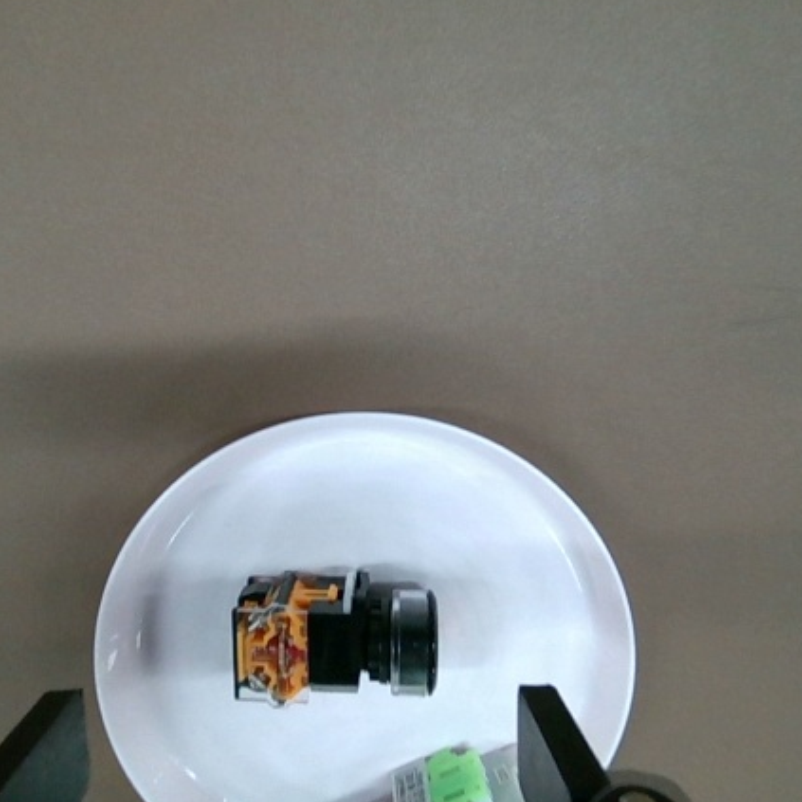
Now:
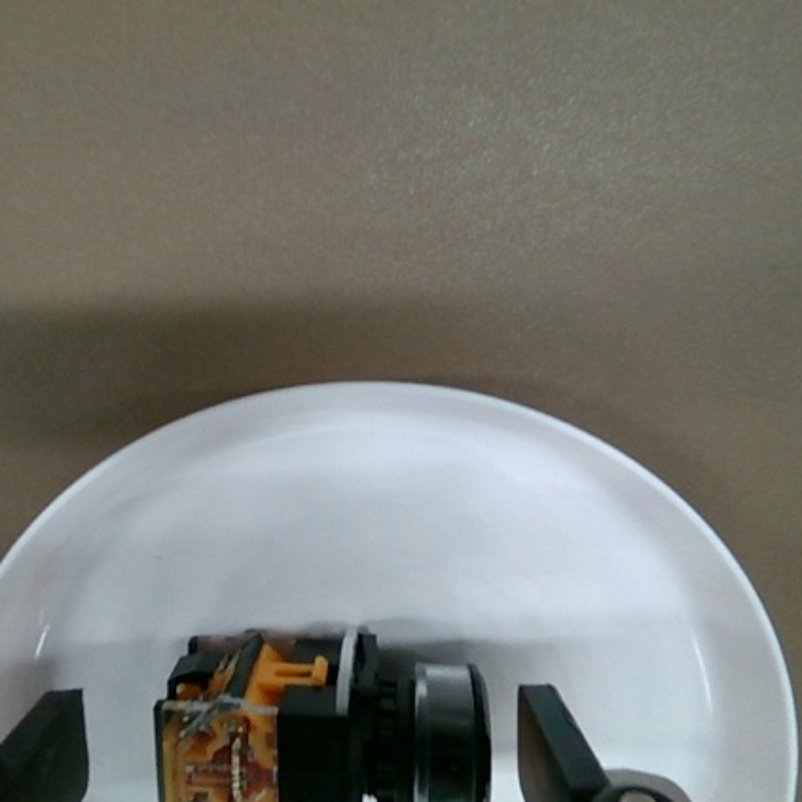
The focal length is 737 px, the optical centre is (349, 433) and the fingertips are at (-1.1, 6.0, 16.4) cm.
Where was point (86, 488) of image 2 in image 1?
[187, 480]
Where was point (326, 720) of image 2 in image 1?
[337, 617]
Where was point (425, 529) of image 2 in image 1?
[398, 503]
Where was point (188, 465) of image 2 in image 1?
[247, 466]
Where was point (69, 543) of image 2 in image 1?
[171, 516]
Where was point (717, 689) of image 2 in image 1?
[587, 594]
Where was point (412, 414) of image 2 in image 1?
[389, 431]
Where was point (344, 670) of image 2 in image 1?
[347, 591]
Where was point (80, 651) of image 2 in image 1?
[179, 585]
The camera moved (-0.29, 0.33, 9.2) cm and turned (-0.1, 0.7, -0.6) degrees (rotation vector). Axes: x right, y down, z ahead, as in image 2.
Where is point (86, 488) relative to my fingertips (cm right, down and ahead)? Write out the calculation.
Match in image 1: (187, 480)
Lens distortion: small
With the camera's turn undone = (187, 480) rotated by (0.1, -0.7, 0.6) degrees = (177, 477)
Parallax in x = 177 - 86 = 91 px
Pixels from centre = 177 - 349 = -172 px
Depth = (focal length × move right - pixels from centre × move ahead) / parallax = (737 × (-0.29) - (-172) × 9.2) / 91 = (-213.73 - (-1582.4)) / 91 = 1368.67 / 91 = 15.0 cm
Right of the camera = (x - centre x) × depth / focal length = (86 - 349) × 15.0 / 737 = -5.4 cm
Down from the camera = (y - centre y) × depth / focal length = (488 - 433) × 15.0 / 737 = 1.1 cm
From the fingertips = (right, down, depth) - fingertips = (-5.4, 1.1, 15.0) - (-1.1, 6.0, 16.4) = (-4.3, -4.9, -1.4) cm
Between the fingers? no
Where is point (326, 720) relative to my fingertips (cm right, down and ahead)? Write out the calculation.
Match in image 1: (337, 617)
Lens distortion: small
With the camera's turn undone = (337, 617) rotated by (0.1, -0.7, 0.6) degrees = (326, 616)
Parallax in y = 616 - 720 = -104 px
Pixels from centre = 616 - 433 = 183 px
Depth = (focal length × move down - pixels from centre × move ahead) / parallax = (737 × 0.33 - 183 × 9.2) / (-104) = (243.21 - 1683.6) / (-104) = -1440.39 / (-104) = 13.8 cm
Right of the camera = (x - centre x) × depth / focal length = (326 - 349) × 13.8 / 737 = -0.4 cm
Down from the camera = (y - centre y) × depth / focal length = (720 - 433) × 13.8 / 737 = 5.4 cm
From the fingertips = (right, down, depth) - fingertips = (-0.4, 5.4, 13.8) - (-1.1, 6.0, 16.4) = (0.7, -0.6, -2.6) cm
Between the fingers? maybe
